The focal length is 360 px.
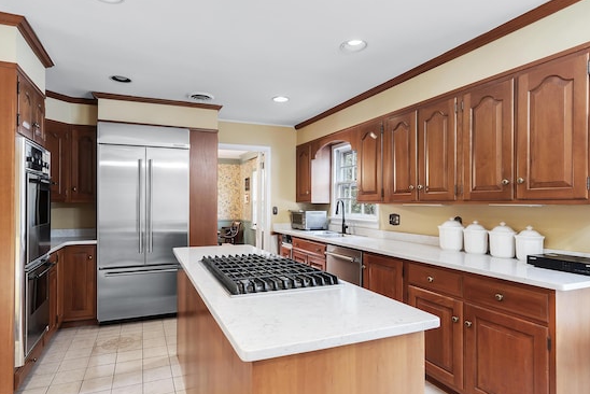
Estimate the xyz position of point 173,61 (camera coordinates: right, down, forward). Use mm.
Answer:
(-1020, -1135, 2963)

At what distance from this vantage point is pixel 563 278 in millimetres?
1838

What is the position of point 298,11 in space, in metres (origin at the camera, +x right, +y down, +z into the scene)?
(0.02, -1.14, 2.19)

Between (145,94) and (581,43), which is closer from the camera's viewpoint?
(581,43)

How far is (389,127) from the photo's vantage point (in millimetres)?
3453

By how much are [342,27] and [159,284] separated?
319 cm

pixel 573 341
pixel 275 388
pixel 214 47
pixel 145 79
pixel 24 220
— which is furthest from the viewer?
pixel 145 79

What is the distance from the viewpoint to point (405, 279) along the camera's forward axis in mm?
2730

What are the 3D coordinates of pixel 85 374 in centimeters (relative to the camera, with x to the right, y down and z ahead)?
(-162, 137, 268)

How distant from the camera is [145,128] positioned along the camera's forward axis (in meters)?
3.87

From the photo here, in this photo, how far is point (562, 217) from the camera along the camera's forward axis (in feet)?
7.66

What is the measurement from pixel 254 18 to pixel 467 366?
2.56 m

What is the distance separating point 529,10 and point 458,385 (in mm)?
2351

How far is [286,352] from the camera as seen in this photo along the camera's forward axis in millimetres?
1009

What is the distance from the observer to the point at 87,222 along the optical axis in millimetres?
4235

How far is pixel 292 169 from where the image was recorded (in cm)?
535

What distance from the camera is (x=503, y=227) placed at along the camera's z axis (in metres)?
2.54

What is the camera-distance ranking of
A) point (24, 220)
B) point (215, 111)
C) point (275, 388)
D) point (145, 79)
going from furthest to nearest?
point (215, 111) > point (145, 79) > point (24, 220) > point (275, 388)

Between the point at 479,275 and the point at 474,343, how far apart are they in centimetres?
43

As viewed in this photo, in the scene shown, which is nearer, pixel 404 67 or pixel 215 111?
pixel 404 67

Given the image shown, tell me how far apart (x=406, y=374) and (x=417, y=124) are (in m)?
2.33

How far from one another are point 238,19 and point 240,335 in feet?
6.55

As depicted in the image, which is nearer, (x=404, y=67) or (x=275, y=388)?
(x=275, y=388)
